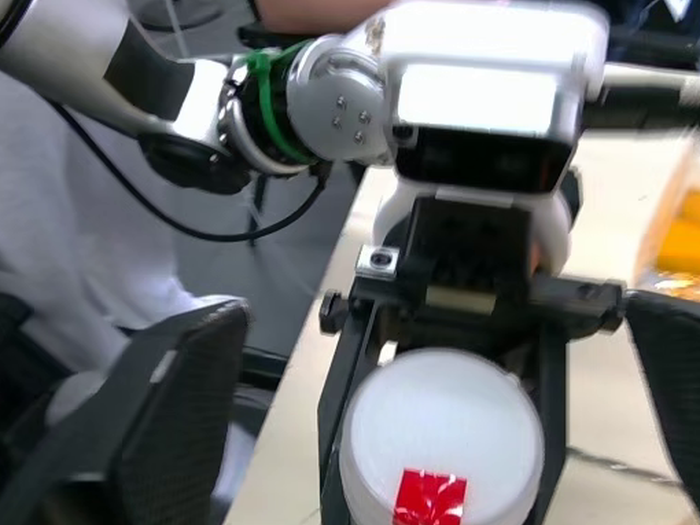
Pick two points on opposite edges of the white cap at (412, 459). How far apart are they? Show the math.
True size ≈ 3.7 cm
Endpoints: (341, 459), (542, 459)
Size in pixels = 542 − 341 = 201 px
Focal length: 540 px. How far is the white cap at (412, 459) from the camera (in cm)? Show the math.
Depth = focal length × true size / size in pixels = 540 × 3.7 / 201 = 9.9 cm
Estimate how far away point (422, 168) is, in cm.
12.7
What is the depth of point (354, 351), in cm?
14.0
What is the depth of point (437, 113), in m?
0.110
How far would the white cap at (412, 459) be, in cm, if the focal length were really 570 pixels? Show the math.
Depth = focal length × true size / size in pixels = 570 × 3.7 / 201 = 10.5 cm
